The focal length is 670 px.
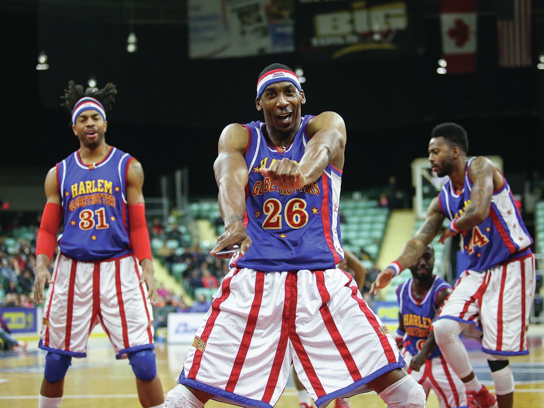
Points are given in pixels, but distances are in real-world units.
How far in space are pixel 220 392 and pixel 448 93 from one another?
25893mm

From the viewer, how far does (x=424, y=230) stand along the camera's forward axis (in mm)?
5931

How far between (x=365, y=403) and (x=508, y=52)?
18.9 metres

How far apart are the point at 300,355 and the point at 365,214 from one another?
79.5 ft

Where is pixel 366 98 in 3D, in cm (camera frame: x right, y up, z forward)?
(388, 434, 2726)

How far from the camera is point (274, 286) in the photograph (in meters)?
3.38

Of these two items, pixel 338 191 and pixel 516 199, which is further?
pixel 516 199

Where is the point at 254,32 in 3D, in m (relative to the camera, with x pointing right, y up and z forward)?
(-0.62, 6.04, 23.43)

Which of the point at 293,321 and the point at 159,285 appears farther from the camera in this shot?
the point at 159,285

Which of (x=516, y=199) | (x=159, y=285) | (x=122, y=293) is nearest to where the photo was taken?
(x=122, y=293)

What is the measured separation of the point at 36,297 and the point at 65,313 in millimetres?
253

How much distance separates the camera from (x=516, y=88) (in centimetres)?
2630

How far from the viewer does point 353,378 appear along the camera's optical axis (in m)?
3.22

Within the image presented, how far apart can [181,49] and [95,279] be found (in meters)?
22.6

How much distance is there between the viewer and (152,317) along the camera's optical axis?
5342 mm

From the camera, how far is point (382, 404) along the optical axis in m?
6.63

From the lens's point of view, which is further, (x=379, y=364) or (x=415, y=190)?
(x=415, y=190)

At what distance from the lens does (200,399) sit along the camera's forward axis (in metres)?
3.29

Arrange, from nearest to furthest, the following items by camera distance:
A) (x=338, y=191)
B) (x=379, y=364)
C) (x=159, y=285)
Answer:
(x=379, y=364)
(x=338, y=191)
(x=159, y=285)

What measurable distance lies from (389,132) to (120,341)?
25635 millimetres

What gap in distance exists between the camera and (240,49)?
23.4 meters

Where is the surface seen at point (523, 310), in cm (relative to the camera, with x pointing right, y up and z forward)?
(212, -90, 561)

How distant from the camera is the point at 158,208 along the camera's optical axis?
2622cm
